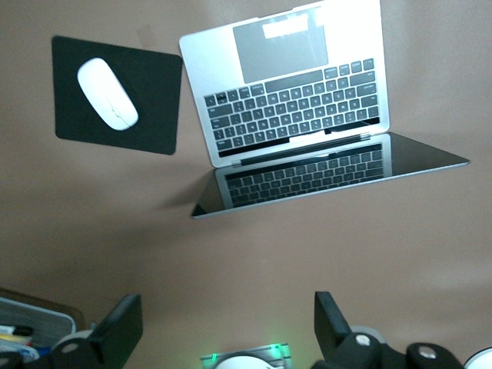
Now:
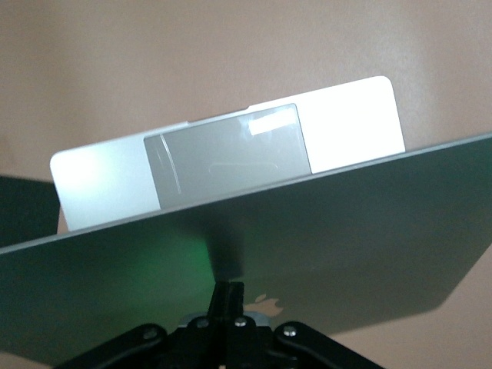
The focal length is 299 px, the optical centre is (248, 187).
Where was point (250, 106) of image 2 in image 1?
[293, 8]
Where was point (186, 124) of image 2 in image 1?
[257, 19]
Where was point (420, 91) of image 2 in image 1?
[397, 3]
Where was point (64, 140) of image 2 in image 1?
[184, 29]
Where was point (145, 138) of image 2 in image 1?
[233, 28]
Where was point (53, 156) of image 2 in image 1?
[180, 39]
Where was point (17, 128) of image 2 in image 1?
[157, 21]
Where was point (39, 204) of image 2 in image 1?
[171, 68]
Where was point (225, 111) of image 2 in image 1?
[280, 13]
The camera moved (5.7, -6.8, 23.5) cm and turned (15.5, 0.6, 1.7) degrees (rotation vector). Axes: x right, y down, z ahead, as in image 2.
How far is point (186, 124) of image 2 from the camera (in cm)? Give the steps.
Same point in image 1: (257, 19)
Lens distortion: small
With the camera's turn undone = (257, 19) rotated by (-15.5, -0.6, -1.7) degrees = (250, 113)
Shift in x = 250 - 186 = 64 px
Pixels from centre = 250 - 248 = 2 px
Depth = (focal length · move right - pixels from centre · move ahead) / shift = (299 · 5.7 - 2 · 23.5) / 64 = (1704.3 - 47) / 64 = 1657.3 / 64 = 25.9 cm
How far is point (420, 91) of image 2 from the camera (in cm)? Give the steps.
Same point in image 1: (397, 3)
Lens distortion: small
With the camera's turn undone = (397, 3) rotated by (-15.5, -0.6, -1.7) degrees = (373, 98)
Shift in x = 373 - 420 = -47 px
Pixels from centre = 373 - 248 = 125 px
Depth = (focal length · move right - pixels from centre · move ahead) / shift = (299 · 5.7 - 125 · 23.5) / (-47) = (1704.3 - 2937.5) / (-47) = -1233.2 / (-47) = 26.2 cm
